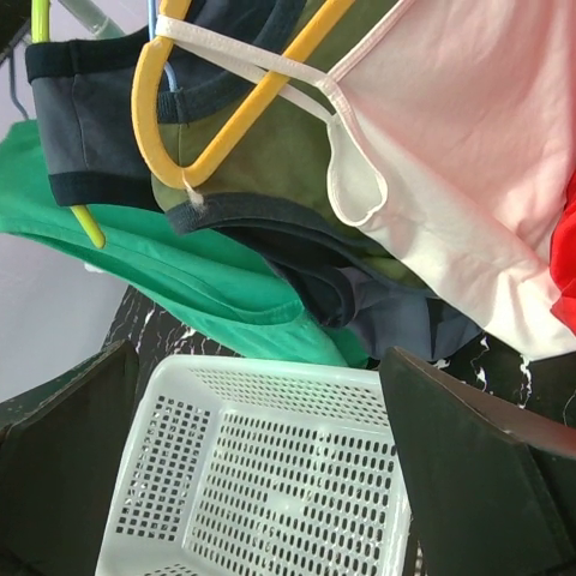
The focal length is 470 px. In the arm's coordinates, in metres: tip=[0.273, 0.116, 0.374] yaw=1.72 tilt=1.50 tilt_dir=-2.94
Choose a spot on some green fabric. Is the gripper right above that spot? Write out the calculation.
Green fabric: at (210, 281)
Spot straight below the gripper: (519, 511)
Error right in the image ≈ -0.124 m
Error up in the image ≈ 0.146 m
Image right, in the arm's axes = (cos(yaw), sin(yaw)) = (cos(1.72), sin(1.72)) = (-0.149, 0.989)
Image up, in the arm's axes = (-sin(yaw), cos(yaw)) = (-0.989, -0.149)
Move = error right × image right + error up × image up = -0.124 × (-0.149, 0.989) + 0.146 × (-0.989, -0.149) = (-0.126, -0.144) m
Goal = tip + move = (0.273, 0.116) + (-0.126, -0.144) = (0.147, -0.028) m
Distance to move = √((-0.126)² + (-0.144)²) = 0.191 m
Lined up (within 0.02 m)? 0.191 ≥ 0.02, so no
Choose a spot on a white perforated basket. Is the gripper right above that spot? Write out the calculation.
White perforated basket: at (258, 471)
Spot straight below the gripper: (519, 511)
Error right in the image ≈ -0.267 m
Error up in the image ≈ 0.075 m
Image right, in the arm's axes = (cos(yaw), sin(yaw)) = (cos(1.72), sin(1.72)) = (-0.149, 0.989)
Image up, in the arm's axes = (-sin(yaw), cos(yaw)) = (-0.989, -0.149)
Move = error right × image right + error up × image up = -0.267 × (-0.149, 0.989) + 0.075 × (-0.989, -0.149) = (-0.034, -0.275) m
Goal = tip + move = (0.273, 0.116) + (-0.034, -0.275) = (0.239, -0.159) m
Distance to move = √((-0.034)² + (-0.275)²) = 0.277 m
Lined up (within 0.02 m)? 0.277 ≥ 0.02, so no
